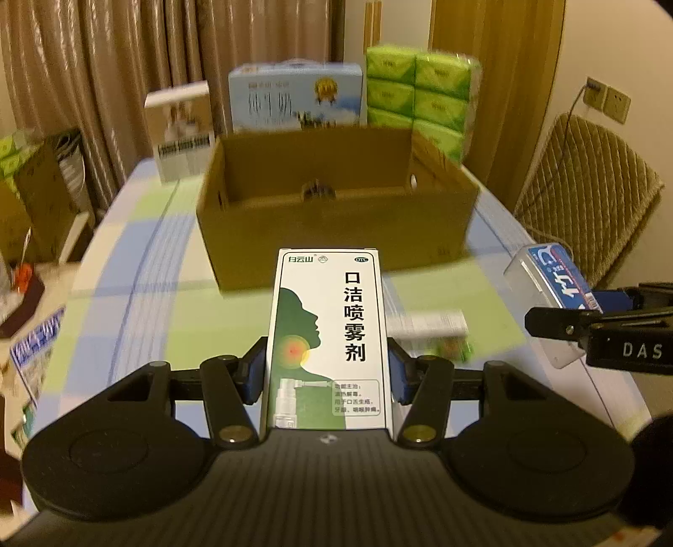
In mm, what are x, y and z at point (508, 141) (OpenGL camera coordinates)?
(589, 413, -845)

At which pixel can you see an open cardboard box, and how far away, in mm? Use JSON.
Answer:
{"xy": [337, 211], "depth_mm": 327}

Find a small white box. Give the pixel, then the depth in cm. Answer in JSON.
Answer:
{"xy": [429, 326], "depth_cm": 31.2}

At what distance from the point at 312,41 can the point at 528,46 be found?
0.97 metres

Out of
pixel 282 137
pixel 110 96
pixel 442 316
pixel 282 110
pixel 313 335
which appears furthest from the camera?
pixel 110 96

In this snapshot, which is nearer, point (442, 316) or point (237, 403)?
point (237, 403)

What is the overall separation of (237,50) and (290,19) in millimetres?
289

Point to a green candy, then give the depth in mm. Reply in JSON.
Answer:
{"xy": [452, 349], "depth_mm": 306}

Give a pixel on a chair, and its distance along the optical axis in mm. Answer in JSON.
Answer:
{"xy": [585, 198], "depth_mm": 658}

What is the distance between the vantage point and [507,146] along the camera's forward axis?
0.85 m

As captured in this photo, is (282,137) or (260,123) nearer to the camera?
(282,137)

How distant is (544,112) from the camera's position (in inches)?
30.66

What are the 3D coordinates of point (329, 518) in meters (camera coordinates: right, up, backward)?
(0.000, -0.040, -0.039)

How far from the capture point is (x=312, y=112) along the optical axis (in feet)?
1.91

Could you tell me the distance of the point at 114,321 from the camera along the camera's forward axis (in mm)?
343

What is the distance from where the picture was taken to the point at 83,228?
1048 millimetres

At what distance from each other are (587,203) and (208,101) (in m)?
0.99

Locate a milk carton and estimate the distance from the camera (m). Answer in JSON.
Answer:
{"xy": [295, 97], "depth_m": 0.561}

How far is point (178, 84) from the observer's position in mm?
1132

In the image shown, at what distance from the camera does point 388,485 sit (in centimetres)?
4.6

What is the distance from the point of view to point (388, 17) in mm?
743

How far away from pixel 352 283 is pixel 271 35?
144.6 cm
